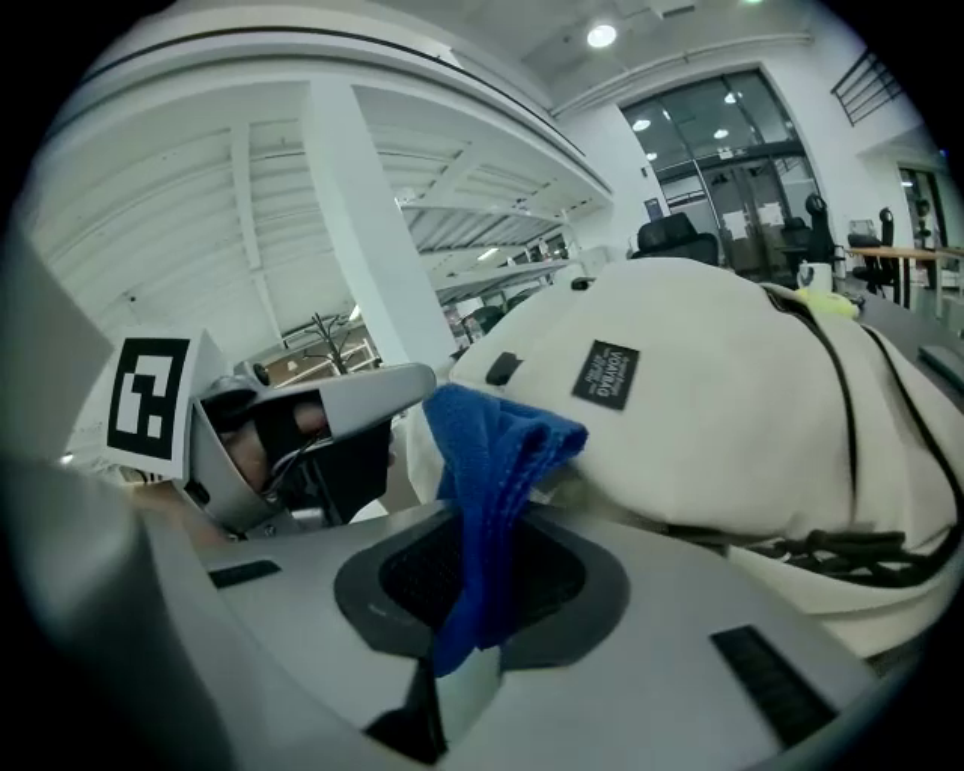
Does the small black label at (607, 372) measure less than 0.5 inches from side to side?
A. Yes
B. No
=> B.
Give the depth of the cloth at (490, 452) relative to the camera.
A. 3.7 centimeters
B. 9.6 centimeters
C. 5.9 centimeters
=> B.
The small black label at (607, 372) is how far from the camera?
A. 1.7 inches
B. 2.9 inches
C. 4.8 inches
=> C.
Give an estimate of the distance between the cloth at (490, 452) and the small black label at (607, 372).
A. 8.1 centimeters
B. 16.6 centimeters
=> A.
